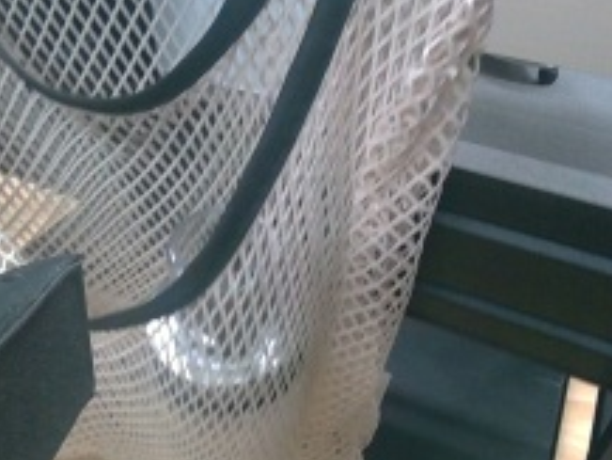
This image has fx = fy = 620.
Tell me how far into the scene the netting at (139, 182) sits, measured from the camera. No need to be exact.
0.20 m

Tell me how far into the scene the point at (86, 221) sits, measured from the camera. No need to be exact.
0.22 m

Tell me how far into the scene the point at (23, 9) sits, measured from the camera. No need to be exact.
0.18 m

